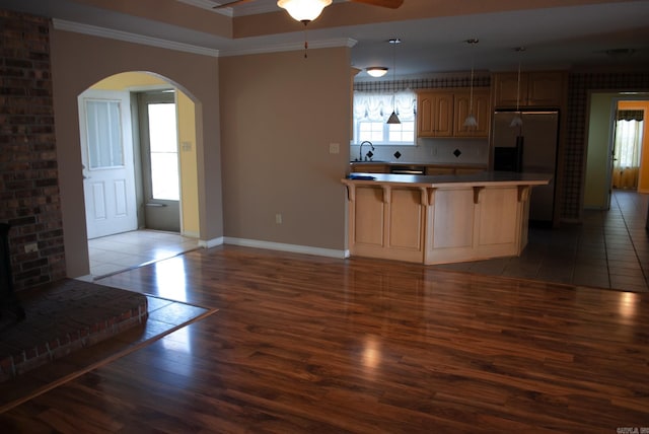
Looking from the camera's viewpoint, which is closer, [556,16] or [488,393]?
[488,393]

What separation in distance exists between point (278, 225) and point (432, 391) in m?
3.71

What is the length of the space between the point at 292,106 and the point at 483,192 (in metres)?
2.40

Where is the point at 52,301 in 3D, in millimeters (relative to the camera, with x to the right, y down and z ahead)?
(-2119, 659, 3863)

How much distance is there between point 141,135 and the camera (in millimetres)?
7352

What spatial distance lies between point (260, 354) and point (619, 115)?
12213mm

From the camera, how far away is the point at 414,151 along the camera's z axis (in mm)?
9102

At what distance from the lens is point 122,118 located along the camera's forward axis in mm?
7121

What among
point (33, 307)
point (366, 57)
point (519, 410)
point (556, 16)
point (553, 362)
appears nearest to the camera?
point (519, 410)

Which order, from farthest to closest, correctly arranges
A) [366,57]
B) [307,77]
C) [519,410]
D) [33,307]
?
1. [366,57]
2. [307,77]
3. [33,307]
4. [519,410]

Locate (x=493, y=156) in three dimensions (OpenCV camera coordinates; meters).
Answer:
(2.67, -0.95, 7.86)

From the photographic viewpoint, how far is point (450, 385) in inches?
113

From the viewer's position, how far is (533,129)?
751cm

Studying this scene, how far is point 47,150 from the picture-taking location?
432 cm

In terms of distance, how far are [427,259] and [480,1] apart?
2615 mm

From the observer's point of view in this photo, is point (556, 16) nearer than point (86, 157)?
Yes

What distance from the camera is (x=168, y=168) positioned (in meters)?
7.24

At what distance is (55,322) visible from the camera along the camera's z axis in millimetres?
3445

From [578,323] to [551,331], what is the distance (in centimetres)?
30

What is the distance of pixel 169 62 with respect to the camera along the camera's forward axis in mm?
5559

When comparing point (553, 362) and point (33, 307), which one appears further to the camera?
point (33, 307)

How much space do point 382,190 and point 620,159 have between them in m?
9.67

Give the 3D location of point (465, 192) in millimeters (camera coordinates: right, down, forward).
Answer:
(1569, -276, 5508)
